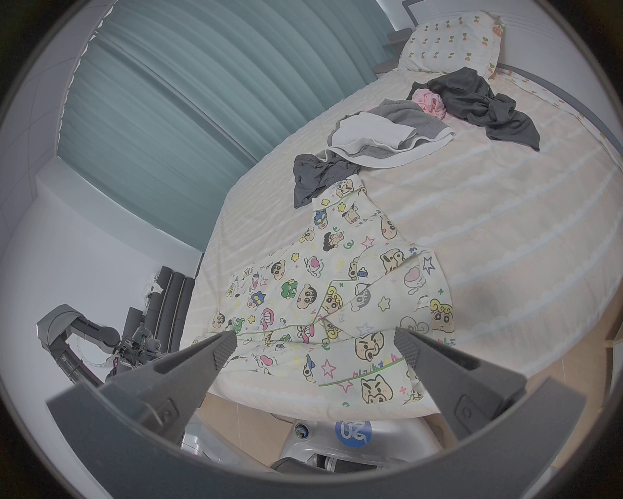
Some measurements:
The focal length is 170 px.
Depth estimate for point (210, 146), please.
1: 23.5 inches 2: 48.7 inches 3: 11.3 inches
2
Work out which of point (456, 283) and point (327, 328) is closer to the camera.
1: point (327, 328) 2: point (456, 283)
2
Camera-to-point (299, 241) range?
1: 25.1 inches 2: 10.7 inches 3: 7.0 inches 4: 16.4 inches
4
Depth reading at point (241, 256)?
1: 12.2 inches 2: 24.3 inches 3: 6.1 inches
2
Range to point (270, 212)?
1: 2.5 inches 2: 11.7 inches 3: 5.4 inches 4: 25.2 inches
4
